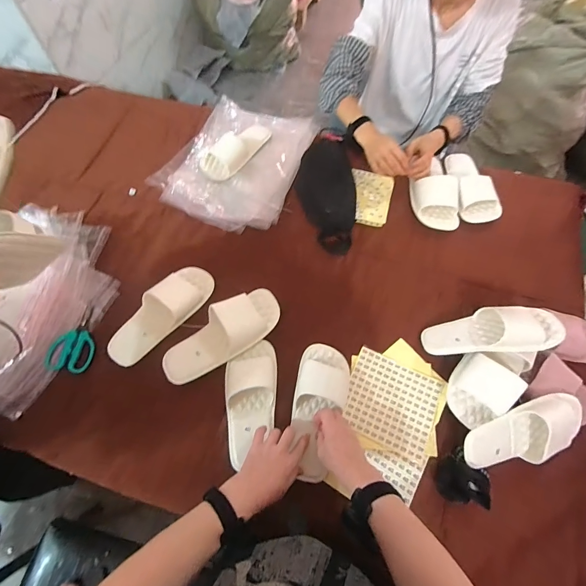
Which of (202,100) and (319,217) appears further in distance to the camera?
(202,100)

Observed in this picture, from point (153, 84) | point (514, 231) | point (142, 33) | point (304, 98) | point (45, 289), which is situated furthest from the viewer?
point (304, 98)

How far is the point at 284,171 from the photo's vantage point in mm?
848

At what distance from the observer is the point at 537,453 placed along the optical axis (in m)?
0.57

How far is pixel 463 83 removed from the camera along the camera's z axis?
93.5cm

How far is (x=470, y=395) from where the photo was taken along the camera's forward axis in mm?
612

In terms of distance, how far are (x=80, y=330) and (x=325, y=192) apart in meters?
0.64

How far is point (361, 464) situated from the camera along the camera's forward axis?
0.50 m

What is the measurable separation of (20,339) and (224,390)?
420mm

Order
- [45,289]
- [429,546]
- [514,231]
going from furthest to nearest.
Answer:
1. [514,231]
2. [45,289]
3. [429,546]

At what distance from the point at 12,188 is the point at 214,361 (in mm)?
753

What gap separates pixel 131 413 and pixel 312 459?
354 mm

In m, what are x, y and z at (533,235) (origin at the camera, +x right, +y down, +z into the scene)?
(0.571, -0.137, 0.786)

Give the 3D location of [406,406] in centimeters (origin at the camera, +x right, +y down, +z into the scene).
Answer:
(21.7, 21.7, 63.5)

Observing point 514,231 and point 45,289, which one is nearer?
point 45,289

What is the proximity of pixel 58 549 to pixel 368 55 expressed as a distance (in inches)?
60.34

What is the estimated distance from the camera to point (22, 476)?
946mm

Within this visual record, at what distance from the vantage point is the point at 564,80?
150.5 cm

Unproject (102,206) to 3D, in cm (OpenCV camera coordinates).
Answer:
(-49.4, -22.5, 86.1)

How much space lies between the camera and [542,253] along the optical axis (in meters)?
0.77

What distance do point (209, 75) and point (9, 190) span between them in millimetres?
1826

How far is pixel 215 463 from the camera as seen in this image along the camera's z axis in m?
0.59
